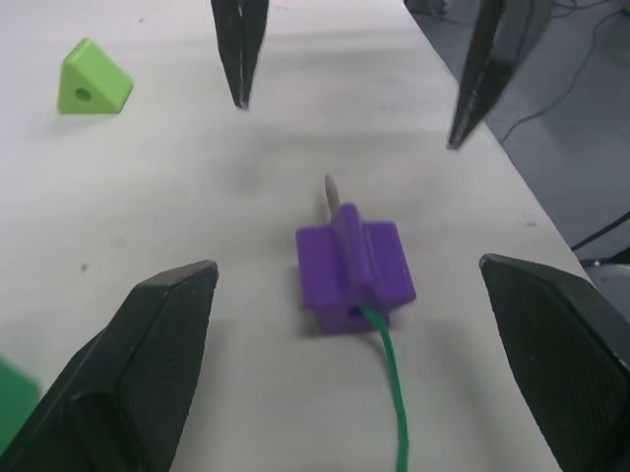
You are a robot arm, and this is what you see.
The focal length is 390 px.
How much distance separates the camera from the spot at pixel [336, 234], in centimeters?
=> 11.9
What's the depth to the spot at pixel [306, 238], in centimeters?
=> 12.2
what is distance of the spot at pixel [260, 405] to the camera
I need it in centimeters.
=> 10.9
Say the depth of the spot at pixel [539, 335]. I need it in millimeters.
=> 76
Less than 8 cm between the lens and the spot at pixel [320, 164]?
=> no
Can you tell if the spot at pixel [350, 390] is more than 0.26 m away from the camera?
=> no
